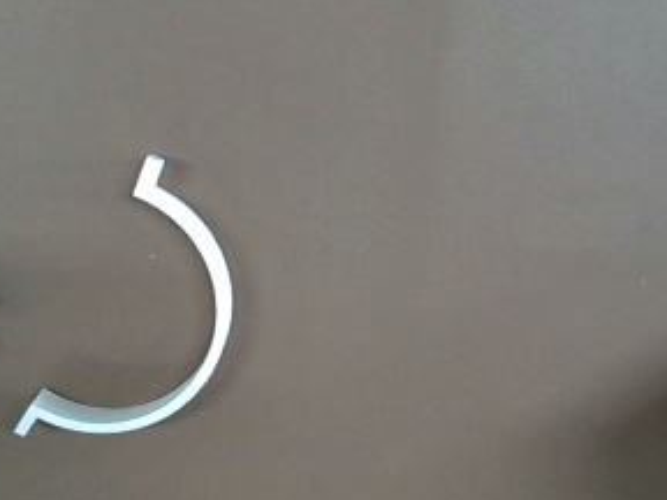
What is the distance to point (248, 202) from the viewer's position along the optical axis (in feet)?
1.83

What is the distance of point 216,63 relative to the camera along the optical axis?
1.789ft

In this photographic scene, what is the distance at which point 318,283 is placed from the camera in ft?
1.86

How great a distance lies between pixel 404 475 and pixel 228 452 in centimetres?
11.6

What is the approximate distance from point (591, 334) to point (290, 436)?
203 millimetres

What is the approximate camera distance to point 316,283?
1.858 ft

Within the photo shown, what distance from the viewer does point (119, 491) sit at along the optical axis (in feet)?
1.92

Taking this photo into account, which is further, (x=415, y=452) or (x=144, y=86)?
(x=415, y=452)

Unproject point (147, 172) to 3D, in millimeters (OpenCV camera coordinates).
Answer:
(-115, -47, 547)

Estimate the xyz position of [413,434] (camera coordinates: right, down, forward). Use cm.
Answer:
(5.1, 11.9, 58.2)

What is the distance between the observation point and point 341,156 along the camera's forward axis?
1.820 ft

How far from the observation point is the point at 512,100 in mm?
551

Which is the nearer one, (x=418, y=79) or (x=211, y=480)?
(x=418, y=79)

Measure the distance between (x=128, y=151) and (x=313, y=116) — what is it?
11.6 centimetres

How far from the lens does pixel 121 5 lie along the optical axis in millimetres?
539

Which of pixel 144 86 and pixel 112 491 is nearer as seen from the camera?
pixel 144 86

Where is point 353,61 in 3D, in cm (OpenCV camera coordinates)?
(1.1, -11.4, 54.6)

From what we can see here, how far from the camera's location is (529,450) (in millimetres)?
585

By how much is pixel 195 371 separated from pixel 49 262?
0.379 feet

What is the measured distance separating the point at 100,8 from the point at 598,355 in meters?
0.38

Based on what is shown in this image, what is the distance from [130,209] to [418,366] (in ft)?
0.68
